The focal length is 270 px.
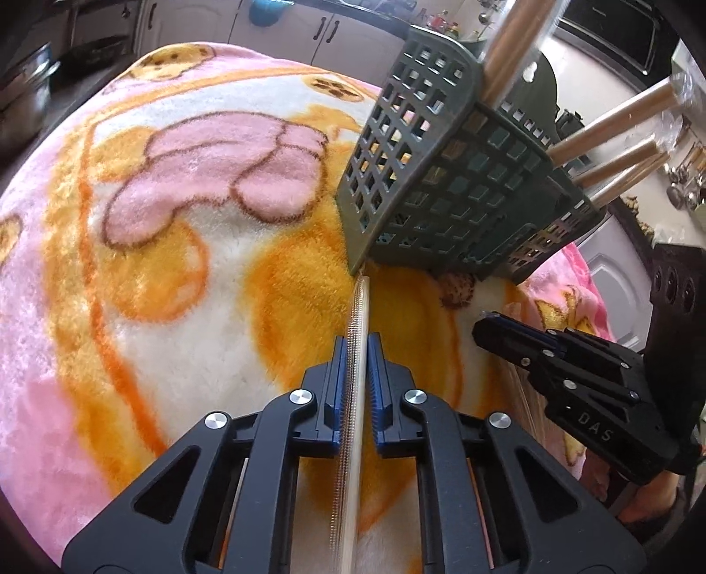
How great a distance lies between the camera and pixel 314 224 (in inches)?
6.04

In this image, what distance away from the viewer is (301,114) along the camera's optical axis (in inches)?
8.95

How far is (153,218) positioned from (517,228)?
0.212 meters

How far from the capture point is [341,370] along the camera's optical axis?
94mm

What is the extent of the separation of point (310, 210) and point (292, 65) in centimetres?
36.4

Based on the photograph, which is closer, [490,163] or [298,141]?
[490,163]

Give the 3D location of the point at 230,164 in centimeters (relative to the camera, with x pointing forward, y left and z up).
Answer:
(15.3, 8.0, 7.7)

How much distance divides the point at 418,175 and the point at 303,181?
9.6 centimetres

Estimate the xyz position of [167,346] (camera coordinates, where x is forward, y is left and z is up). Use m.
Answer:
(0.088, 0.073, -0.026)

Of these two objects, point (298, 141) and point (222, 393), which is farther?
point (298, 141)

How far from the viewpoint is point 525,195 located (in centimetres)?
11.6

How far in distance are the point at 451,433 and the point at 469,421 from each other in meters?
0.014

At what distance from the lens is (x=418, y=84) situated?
0.093m

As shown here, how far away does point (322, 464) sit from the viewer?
0.089m

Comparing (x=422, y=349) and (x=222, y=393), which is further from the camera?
(x=422, y=349)

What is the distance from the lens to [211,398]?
0.086 m

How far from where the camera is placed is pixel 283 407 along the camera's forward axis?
73 mm

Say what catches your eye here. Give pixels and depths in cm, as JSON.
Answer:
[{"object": "blanket", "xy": [133, 265], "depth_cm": 9.6}, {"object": "dark green lattice utensil basket", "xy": [445, 185], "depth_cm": 10.6}]
